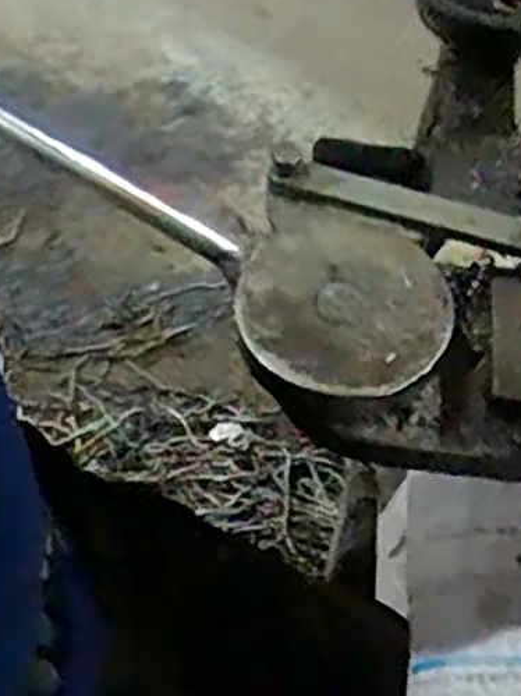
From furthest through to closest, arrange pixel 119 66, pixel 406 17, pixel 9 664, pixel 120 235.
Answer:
1. pixel 119 66
2. pixel 120 235
3. pixel 406 17
4. pixel 9 664

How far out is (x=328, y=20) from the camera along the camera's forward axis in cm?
159.2

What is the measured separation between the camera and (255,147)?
174.3cm

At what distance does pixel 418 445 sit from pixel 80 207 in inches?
46.69

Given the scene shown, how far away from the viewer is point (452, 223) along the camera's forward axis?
0.469 m

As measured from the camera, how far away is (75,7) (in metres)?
1.808

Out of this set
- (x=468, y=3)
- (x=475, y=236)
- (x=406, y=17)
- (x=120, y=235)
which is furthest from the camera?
(x=120, y=235)

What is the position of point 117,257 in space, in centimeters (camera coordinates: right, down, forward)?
(-22.3, -14.0, 154.3)

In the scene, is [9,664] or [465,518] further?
[465,518]

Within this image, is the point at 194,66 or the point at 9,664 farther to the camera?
the point at 194,66

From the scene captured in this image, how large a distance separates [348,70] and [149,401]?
605 millimetres

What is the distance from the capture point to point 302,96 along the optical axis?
1.702 m

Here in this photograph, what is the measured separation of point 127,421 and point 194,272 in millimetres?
340

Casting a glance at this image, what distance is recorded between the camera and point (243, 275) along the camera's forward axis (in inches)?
18.14

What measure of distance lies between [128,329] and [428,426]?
1.077 meters

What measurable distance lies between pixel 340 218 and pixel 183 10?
1.547m

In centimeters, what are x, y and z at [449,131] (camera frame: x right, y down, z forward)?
(14.9, -16.9, 78.7)

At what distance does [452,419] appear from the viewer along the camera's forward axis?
17.95 inches

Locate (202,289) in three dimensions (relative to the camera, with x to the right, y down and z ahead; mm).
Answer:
(-95, -94, 1608)

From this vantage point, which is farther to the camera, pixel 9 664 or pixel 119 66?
pixel 119 66

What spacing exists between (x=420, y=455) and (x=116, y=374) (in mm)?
1034

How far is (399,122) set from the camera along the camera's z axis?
1.430 meters

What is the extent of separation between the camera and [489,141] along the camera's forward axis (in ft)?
2.494
